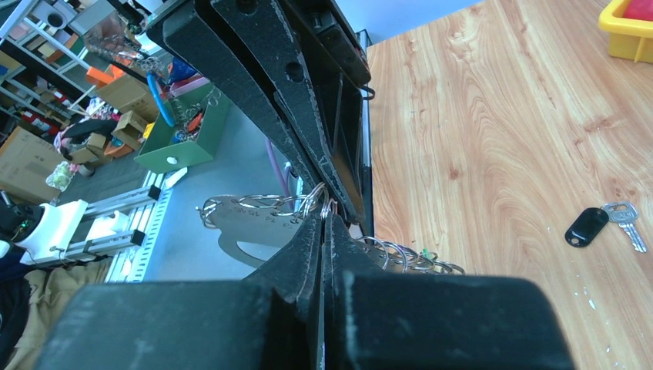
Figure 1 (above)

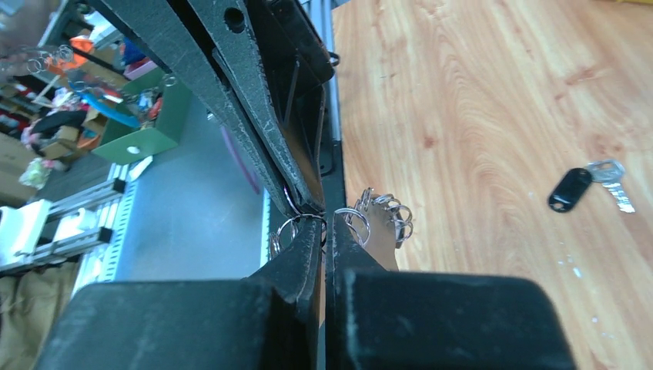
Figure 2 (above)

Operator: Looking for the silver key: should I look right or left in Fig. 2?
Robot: right
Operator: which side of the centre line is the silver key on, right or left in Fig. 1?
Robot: right
